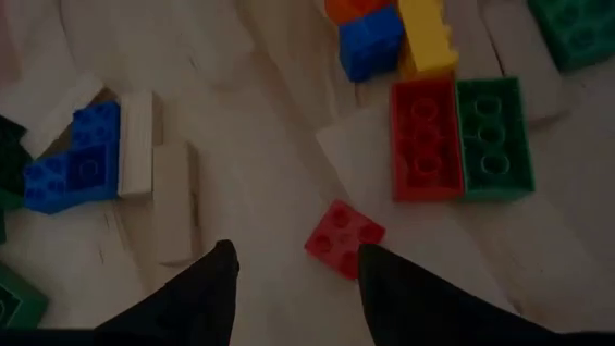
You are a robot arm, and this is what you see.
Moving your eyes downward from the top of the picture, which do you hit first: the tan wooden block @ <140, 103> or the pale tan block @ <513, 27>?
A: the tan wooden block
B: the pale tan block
B
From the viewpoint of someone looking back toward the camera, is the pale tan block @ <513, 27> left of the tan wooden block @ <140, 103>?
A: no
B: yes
B
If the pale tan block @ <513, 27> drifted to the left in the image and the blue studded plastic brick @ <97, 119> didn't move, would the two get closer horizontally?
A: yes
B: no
A
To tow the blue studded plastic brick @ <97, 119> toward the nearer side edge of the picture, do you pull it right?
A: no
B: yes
A
